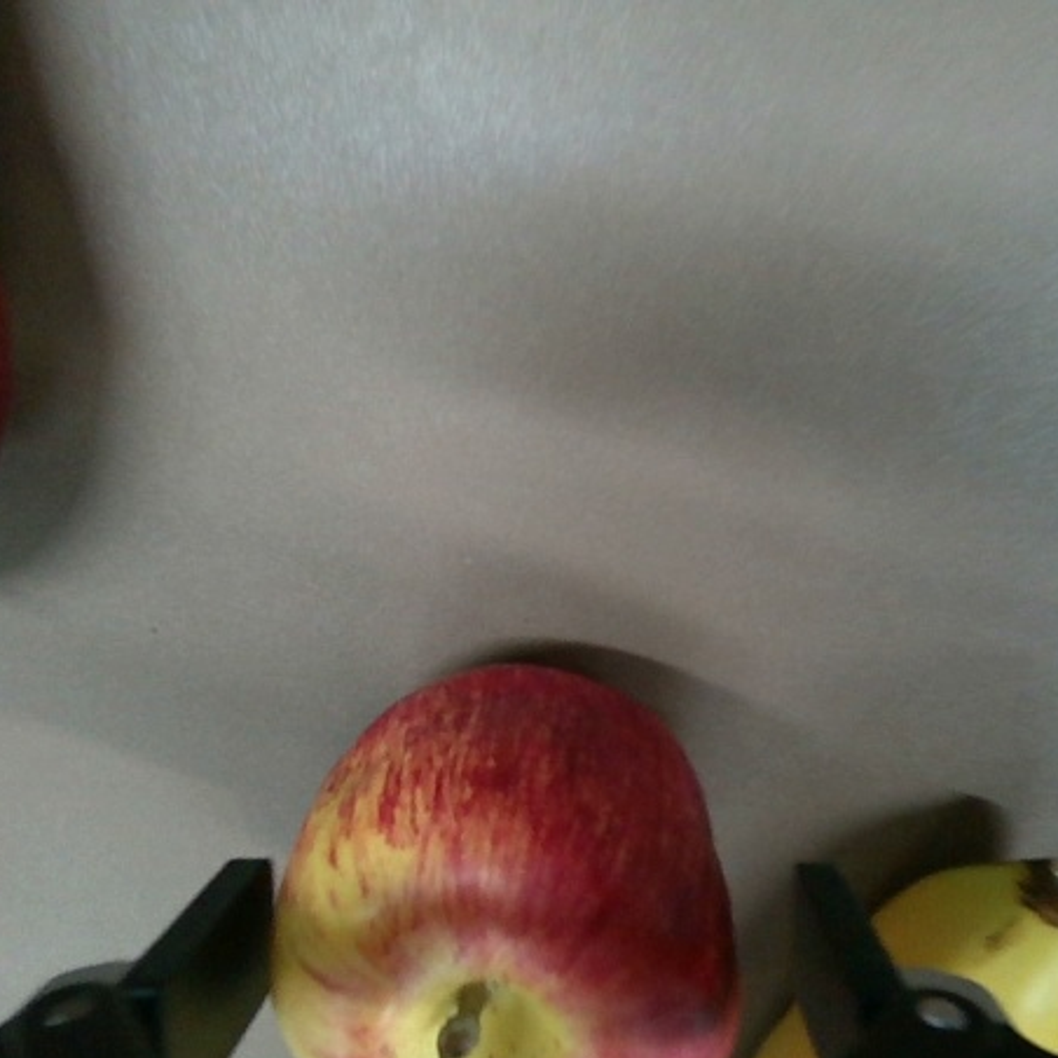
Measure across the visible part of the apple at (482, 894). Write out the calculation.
Actual size ≈ 6.6 cm
Edges: (279, 894), (729, 894)
Size in pixels = 729 − 279 = 450 px
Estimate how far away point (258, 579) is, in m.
0.172
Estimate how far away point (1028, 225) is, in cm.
13.8
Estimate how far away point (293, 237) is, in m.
0.148
